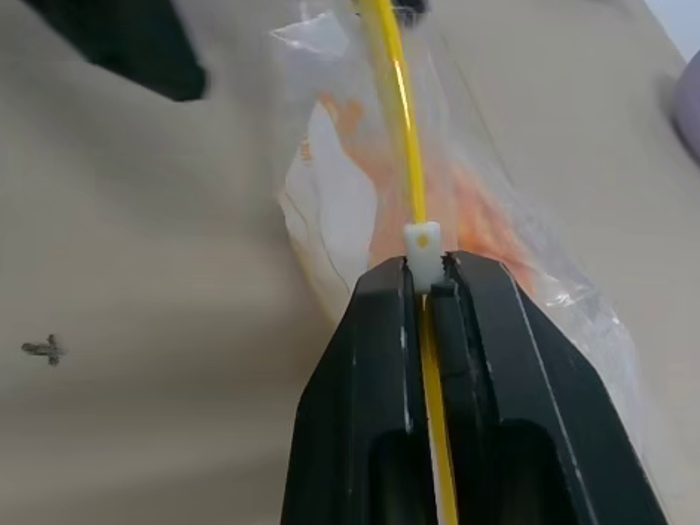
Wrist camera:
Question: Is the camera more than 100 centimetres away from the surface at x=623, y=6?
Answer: No

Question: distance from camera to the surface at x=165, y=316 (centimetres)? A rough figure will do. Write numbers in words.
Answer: Fourteen centimetres

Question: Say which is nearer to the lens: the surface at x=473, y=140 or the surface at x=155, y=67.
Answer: The surface at x=155, y=67

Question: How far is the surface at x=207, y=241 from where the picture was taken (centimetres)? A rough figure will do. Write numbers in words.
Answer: Sixteen centimetres

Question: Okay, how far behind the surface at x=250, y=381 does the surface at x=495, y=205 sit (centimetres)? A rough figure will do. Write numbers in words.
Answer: Eight centimetres

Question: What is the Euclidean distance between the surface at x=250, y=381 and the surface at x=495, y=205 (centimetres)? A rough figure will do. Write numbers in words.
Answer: Twelve centimetres

